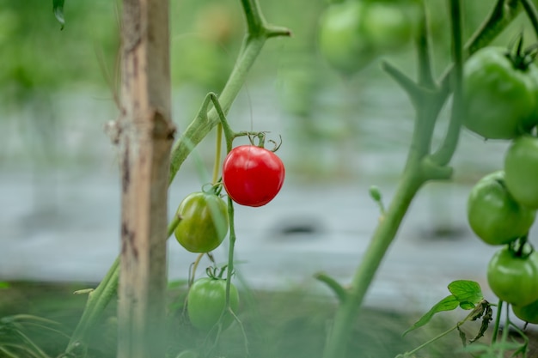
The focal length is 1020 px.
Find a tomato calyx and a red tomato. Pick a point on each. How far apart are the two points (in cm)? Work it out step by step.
Tomato calyx: pixel (261, 140), depth ≈ 85.6 cm
Red tomato: pixel (253, 175), depth ≈ 81.9 cm
Gap across the image ≈ 3.0 cm
Depth gap = 85.6 - 81.9 = 3.7 cm
Distance = √(gap across the image² + depth gap²) = √(3.0² + 3.7²) = 4.8 cm
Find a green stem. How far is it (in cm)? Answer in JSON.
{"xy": [101, 299], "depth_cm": 88.6}
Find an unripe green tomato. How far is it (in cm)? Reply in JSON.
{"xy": [497, 211], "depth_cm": 81.4}
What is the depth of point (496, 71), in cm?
75.6
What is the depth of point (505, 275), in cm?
83.3
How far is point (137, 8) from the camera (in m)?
0.692
